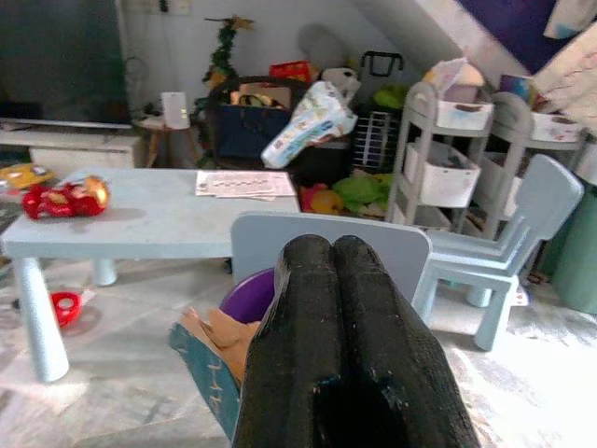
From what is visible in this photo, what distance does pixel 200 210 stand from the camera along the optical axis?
1.047 meters

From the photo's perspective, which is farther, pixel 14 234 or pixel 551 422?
pixel 551 422

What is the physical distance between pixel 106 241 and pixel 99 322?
1.691ft

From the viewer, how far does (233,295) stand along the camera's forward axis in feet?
1.804

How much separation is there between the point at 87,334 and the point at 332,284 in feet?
4.509

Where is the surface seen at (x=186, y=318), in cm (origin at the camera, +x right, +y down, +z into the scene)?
(-5.2, 4.2, 17.0)

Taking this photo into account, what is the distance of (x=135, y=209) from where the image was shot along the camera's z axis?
1.025m

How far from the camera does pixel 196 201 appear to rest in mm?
1098

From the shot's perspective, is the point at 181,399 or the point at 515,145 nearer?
the point at 181,399

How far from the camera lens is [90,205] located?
942 mm

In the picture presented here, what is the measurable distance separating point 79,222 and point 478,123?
4.355ft

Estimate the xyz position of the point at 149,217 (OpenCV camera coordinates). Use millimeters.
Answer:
(-400, -21, 995)

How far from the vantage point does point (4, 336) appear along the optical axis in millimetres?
1177

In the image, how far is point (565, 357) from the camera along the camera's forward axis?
1290 mm

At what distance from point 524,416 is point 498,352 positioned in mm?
237

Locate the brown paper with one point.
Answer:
(215, 338)

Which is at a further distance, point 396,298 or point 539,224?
point 539,224

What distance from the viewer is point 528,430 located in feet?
3.419

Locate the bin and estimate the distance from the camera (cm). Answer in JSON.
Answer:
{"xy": [248, 288], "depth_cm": 57.8}
